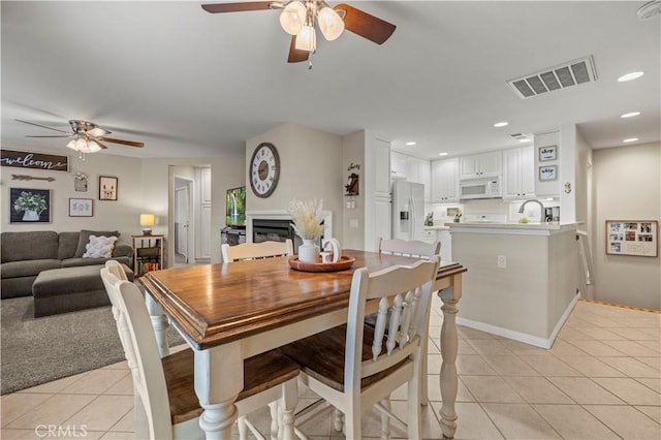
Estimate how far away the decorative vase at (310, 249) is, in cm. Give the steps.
Edge pixels: (308, 239), (308, 262)
Real span ~ 11.7 cm
Span in the image = 262 - 239 = 23 px
Focal length ~ 280 px
Distance from the camera = focal length * real span / span in the image = 280 * 11.7 / 23 = 142.4 cm
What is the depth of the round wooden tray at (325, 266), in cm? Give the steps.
Edge pixels: (289, 264), (353, 263)
Real span ~ 30.6 cm
Span in the image = sqrt((353 - 289)**2 + (264 - 263)**2) = 64 px
Distance from the camera = focal length * real span / span in the image = 280 * 30.6 / 64 = 133.9 cm
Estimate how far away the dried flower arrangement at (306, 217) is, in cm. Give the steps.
Edge pixels: (306, 200), (306, 240)
Real span ~ 20.1 cm
Span in the image = 240 - 200 = 40 px
Distance from the camera = focal length * real span / span in the image = 280 * 20.1 / 40 = 140.7 cm
